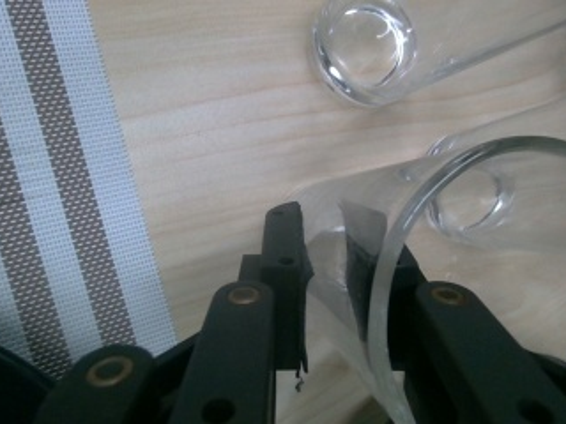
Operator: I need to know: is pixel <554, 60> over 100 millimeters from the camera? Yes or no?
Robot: yes
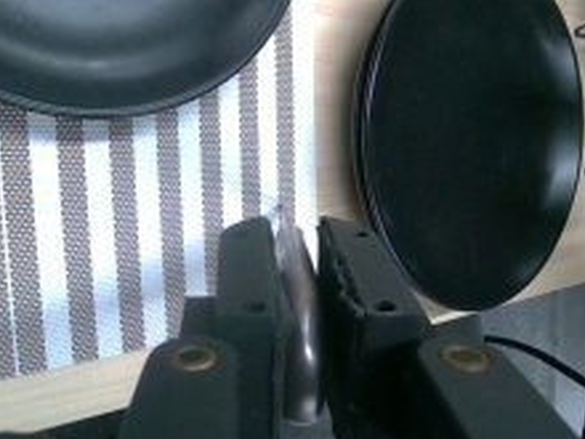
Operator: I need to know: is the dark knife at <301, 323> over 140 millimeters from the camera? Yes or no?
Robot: no
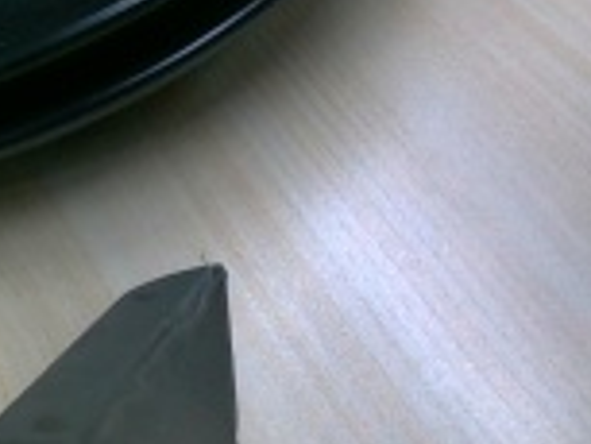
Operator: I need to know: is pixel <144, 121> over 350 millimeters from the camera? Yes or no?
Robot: no
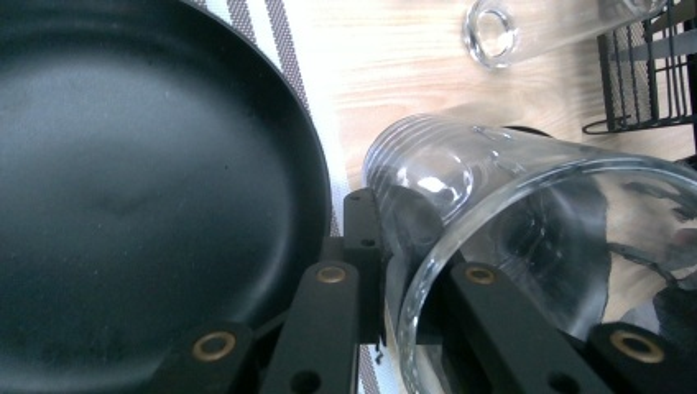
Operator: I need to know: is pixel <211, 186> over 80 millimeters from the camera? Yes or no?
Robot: yes
